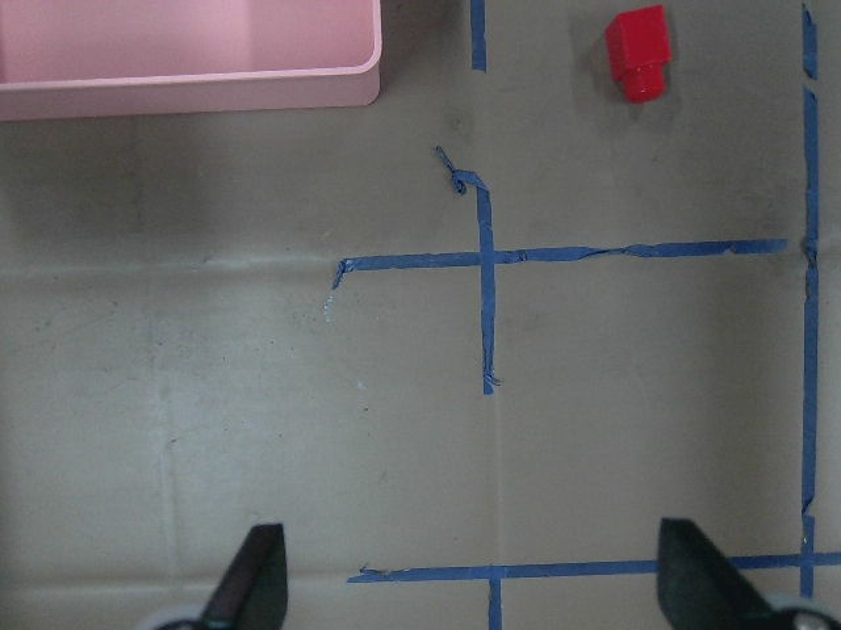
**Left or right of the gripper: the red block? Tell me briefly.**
Hmm, right.

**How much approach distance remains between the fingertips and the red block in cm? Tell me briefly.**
Roughly 27.1 cm.

